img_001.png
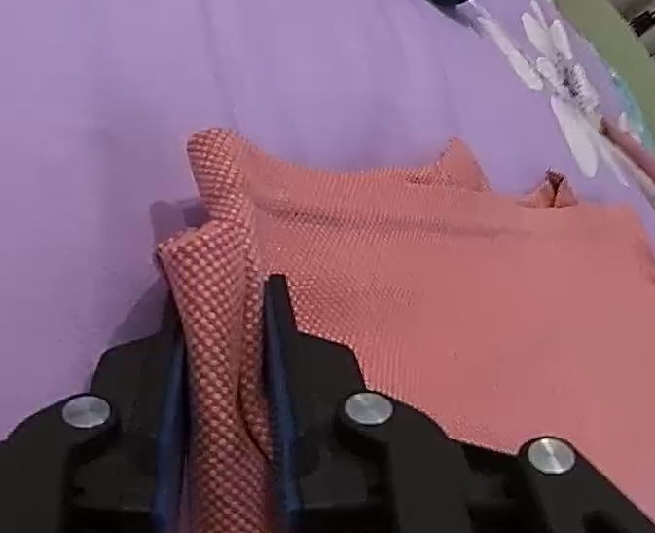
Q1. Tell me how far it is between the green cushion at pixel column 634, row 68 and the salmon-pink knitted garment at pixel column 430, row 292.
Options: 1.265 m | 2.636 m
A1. 1.265 m

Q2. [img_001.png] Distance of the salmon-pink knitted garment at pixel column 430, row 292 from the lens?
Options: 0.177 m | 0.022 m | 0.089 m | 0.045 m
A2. 0.177 m

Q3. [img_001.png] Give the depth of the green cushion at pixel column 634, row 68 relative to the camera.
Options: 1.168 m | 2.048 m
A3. 1.168 m

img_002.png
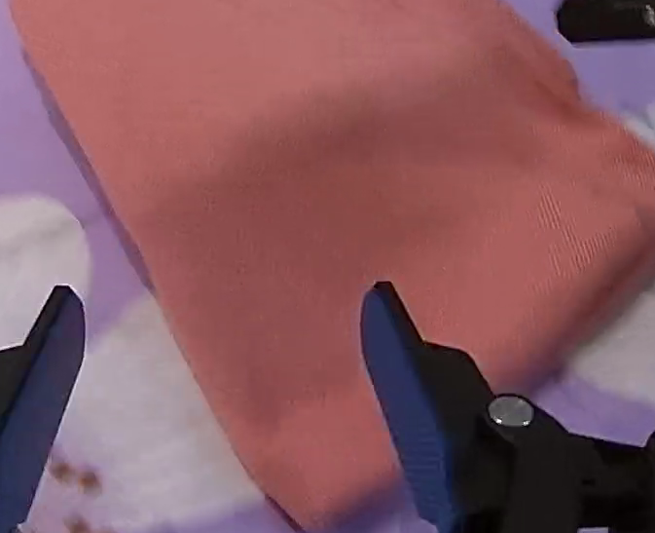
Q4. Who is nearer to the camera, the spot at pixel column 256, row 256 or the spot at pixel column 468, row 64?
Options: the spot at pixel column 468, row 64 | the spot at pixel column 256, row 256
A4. the spot at pixel column 256, row 256

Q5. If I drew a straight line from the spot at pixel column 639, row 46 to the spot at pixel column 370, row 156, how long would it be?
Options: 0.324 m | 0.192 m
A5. 0.192 m

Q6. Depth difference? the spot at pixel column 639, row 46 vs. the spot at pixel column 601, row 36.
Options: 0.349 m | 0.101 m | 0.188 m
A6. 0.101 m

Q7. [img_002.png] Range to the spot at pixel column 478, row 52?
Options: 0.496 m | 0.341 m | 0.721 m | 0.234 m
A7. 0.234 m

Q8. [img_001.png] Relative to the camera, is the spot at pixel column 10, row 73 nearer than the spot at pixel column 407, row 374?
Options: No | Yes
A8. Yes

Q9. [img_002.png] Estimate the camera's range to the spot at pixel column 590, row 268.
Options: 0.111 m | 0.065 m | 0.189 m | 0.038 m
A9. 0.189 m

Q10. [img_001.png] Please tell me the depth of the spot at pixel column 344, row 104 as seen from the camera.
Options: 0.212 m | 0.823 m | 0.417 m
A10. 0.212 m

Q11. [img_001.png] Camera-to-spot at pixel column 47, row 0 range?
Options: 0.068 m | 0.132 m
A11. 0.132 m

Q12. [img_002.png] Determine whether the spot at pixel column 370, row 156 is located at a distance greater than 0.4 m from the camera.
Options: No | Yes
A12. No

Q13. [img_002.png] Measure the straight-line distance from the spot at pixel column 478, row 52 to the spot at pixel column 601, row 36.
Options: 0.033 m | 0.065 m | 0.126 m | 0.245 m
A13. 0.065 m

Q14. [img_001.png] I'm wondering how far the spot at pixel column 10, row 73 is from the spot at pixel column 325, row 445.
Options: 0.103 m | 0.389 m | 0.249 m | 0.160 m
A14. 0.103 m

